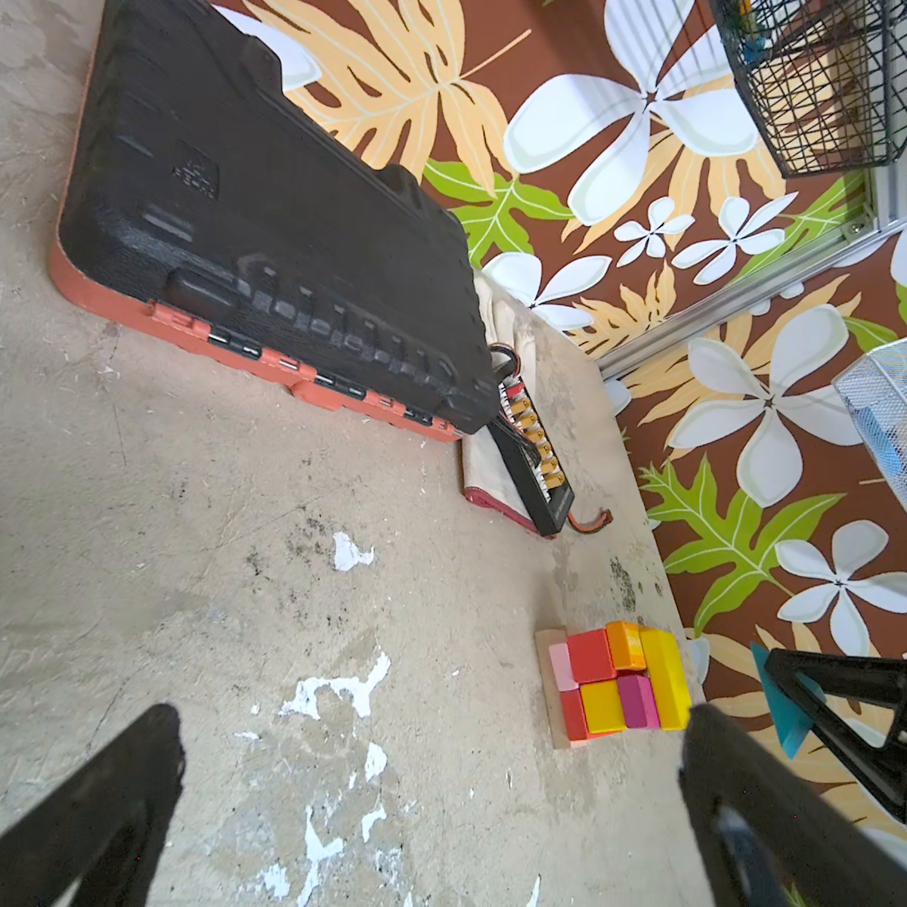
Closer to the jaws, the black tool case located at (226, 215) or is it the magenta block located at (639, 704)? Reply in plain English.
=> Closer one's the black tool case.
